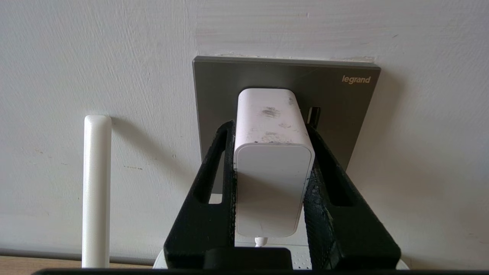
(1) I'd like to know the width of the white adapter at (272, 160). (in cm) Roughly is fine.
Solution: The estimated width of the white adapter at (272, 160) is 3 cm.
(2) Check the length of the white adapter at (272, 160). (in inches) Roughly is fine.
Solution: The maximum extent of the white adapter at (272, 160) is roughly 3 in.
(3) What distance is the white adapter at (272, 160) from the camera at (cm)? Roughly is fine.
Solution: The estimated depth of the white adapter at (272, 160) from the camera is 9 cm.
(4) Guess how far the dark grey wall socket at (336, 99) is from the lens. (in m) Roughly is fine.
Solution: The depth of the dark grey wall socket at (336, 99) is 0.12 m.
